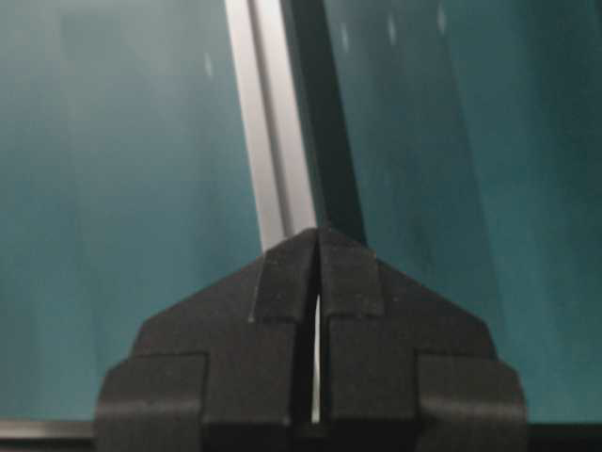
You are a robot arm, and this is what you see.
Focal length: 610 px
Q1. Could you estimate how far point [196, 166] is from the camera in centimeters? Format: JSON
A1. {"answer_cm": 37.7}

Q2. From the camera, how far is point [468, 241] in centimeters? Format: JSON
A2. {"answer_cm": 34.5}

Q3. Measure the straight-line distance from point [196, 166] to point [125, 186]. Give it in centimeters. Format: JSON
A3. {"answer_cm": 4.7}

Q4. How far off is point [125, 186] from whoever took this picture in centimeters? Format: JSON
A4. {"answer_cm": 38.2}

Q5. What's the depth of point [577, 283] in this frame in centimeters? Format: JSON
A5. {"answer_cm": 33.3}

Q6. What's the camera's distance to point [491, 98] in centimeters? Format: JSON
A6. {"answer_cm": 35.4}

Q7. Let me know the depth of point [102, 354]. Give it in centimeters. Format: JSON
A7. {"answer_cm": 37.0}

